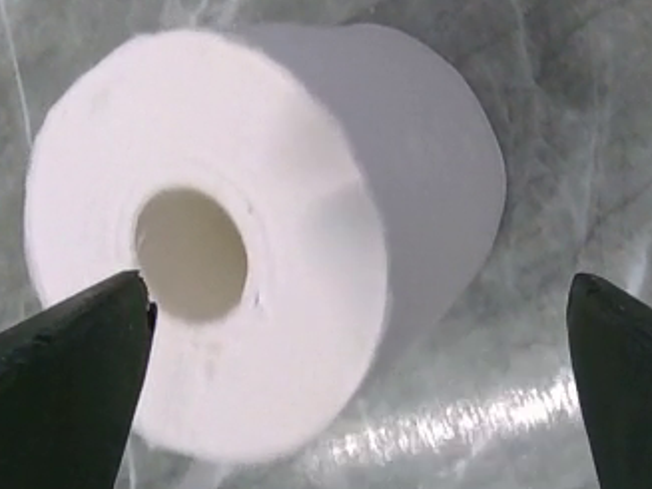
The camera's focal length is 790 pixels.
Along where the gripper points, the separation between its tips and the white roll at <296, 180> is 3.5 cm.
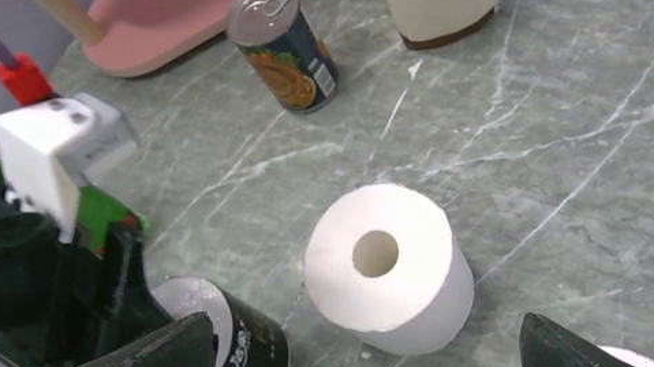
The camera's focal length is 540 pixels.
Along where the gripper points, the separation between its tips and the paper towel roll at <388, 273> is 15.0 cm.
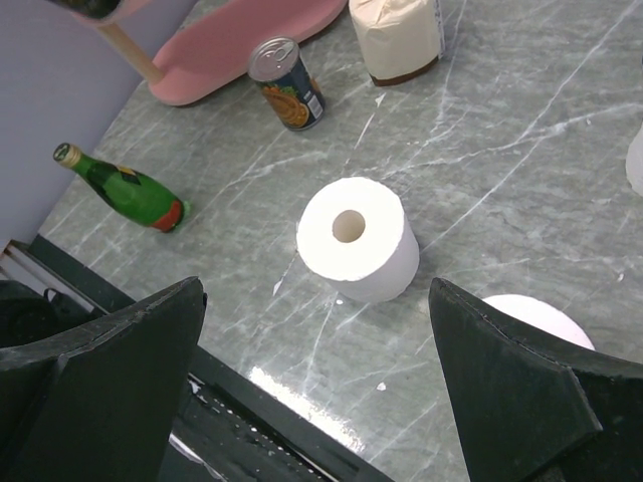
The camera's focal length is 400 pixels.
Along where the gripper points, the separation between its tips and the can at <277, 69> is 40.4 cm.
